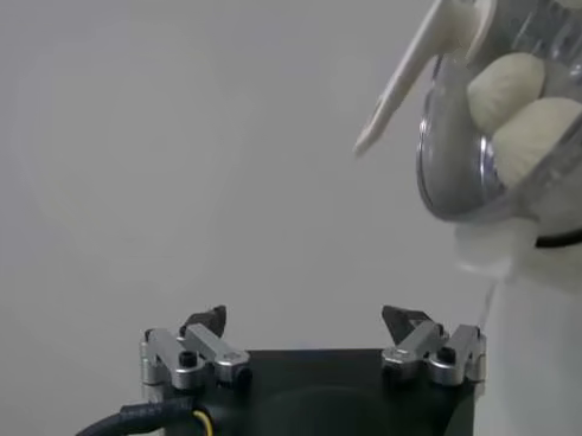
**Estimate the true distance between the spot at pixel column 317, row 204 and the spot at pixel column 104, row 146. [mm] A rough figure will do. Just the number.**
337

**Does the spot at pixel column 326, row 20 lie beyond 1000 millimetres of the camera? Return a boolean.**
False

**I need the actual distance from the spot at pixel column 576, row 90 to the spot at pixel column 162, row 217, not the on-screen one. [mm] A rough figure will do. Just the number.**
522

